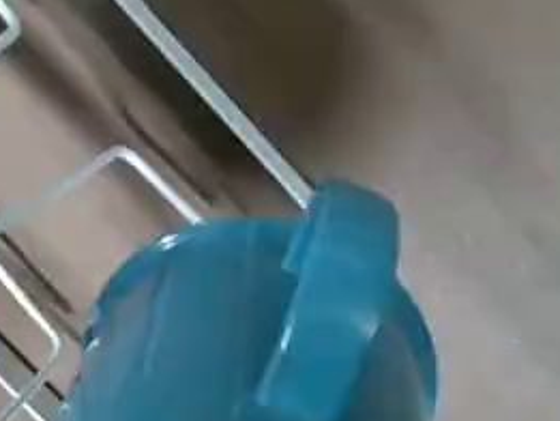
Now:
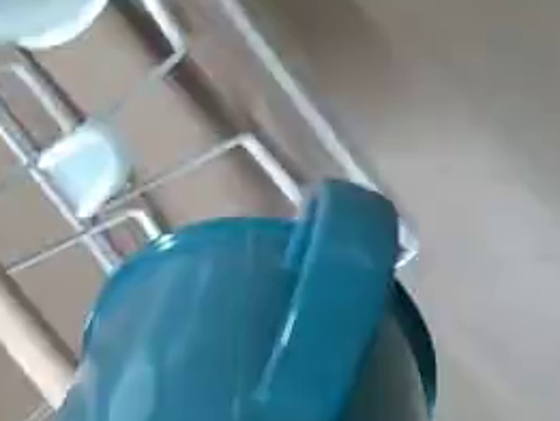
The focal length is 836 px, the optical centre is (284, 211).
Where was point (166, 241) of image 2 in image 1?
moved
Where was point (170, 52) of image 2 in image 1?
[1, 27]
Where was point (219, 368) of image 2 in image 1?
moved
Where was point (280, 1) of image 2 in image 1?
out of view
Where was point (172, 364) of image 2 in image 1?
moved
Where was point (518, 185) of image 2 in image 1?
[518, 193]
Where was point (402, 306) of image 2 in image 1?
on the gripper
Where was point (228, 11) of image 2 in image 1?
out of view
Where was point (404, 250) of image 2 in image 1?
hidden
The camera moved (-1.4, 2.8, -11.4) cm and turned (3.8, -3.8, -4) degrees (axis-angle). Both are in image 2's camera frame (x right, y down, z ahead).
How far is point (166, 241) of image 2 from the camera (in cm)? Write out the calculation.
In image 1: it moved, so can't triangulate
Depth ~ 15.9 cm
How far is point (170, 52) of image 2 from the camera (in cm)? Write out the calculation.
In image 1: (1, 27)
Lens distortion: small
Without the rotation = (1, 27) rotated by (-3.8, 3.8, 4) degrees = (76, 71)
Disparity in x = 76 - 170 = -94 px
Pixels from centre = 76 - 284 = -208 px
Depth = (focal length * move right - pixels from centre * move ahead) / disparity = (836 * (-1.4) - (-208) * (-11.4)) / (-94) = (-1170.4 - 2371.2) / (-94) = -3541.6 / (-94) = 37.7 cm
